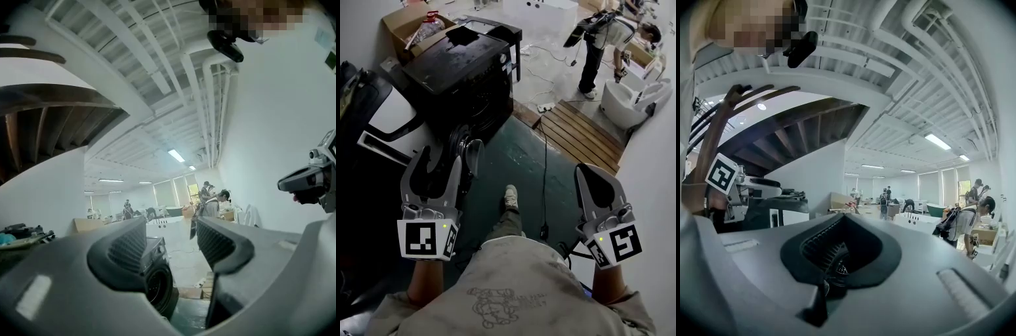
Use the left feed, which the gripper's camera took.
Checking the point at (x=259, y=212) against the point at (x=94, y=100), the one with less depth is the point at (x=94, y=100).
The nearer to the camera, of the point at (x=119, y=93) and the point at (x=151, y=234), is the point at (x=119, y=93).
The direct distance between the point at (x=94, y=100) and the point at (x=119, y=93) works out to 27 cm.
